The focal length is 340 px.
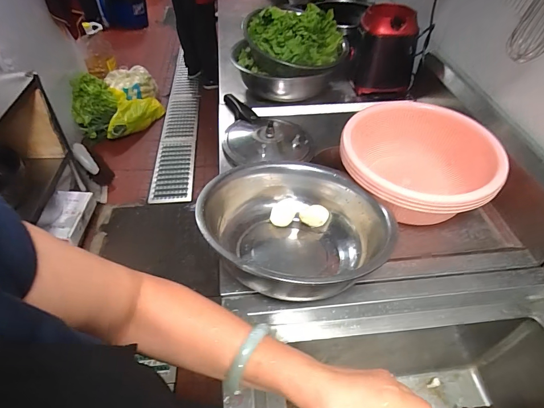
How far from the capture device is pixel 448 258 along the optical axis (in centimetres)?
70.4

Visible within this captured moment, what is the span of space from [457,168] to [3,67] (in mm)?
1709

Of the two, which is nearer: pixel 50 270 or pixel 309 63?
pixel 50 270

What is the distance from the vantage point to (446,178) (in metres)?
0.85

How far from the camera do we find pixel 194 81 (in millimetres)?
2701

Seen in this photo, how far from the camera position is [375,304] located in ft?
2.11

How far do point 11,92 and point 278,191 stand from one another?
1188 millimetres

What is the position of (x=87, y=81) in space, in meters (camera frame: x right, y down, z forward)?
(-1.135, -0.751, 2.078)

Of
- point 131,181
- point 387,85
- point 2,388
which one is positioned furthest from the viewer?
point 131,181

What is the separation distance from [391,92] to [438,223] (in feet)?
1.81

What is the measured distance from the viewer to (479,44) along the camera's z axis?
0.98 metres

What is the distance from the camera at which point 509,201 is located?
0.73m

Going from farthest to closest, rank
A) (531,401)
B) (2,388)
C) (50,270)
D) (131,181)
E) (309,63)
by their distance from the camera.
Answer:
(131,181), (309,63), (531,401), (50,270), (2,388)

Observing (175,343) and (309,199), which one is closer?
(175,343)

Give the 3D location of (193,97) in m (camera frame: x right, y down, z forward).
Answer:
(-0.599, -0.807, 2.574)

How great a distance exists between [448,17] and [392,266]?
0.80m

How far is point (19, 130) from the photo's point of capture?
4.406ft

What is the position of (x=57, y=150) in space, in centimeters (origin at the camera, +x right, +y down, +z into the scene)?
(-89.0, -22.0, 140.0)

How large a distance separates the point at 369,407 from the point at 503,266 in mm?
544

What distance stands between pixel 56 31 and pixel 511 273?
2.46 meters

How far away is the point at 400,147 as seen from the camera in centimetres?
88.9

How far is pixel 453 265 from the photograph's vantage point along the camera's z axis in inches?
27.10

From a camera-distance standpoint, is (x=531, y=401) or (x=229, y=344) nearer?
(x=229, y=344)
